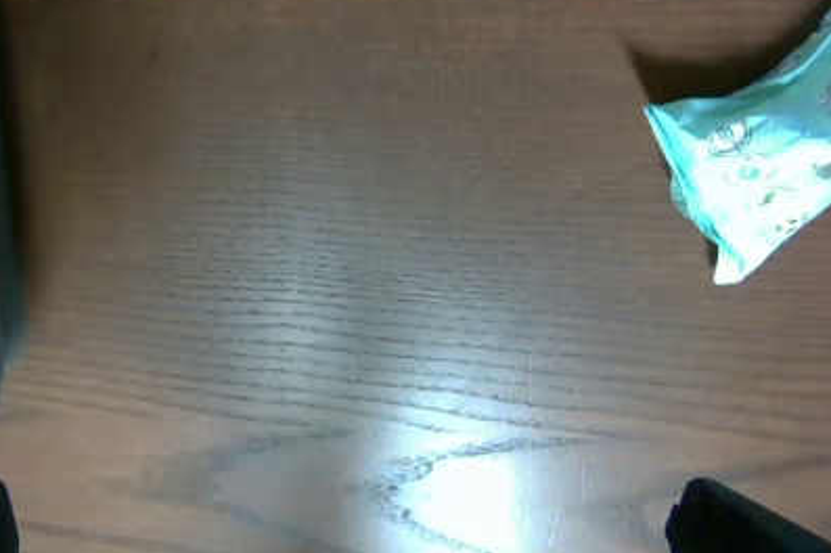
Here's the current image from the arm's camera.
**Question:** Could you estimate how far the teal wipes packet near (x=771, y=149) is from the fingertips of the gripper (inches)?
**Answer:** 7.8 inches

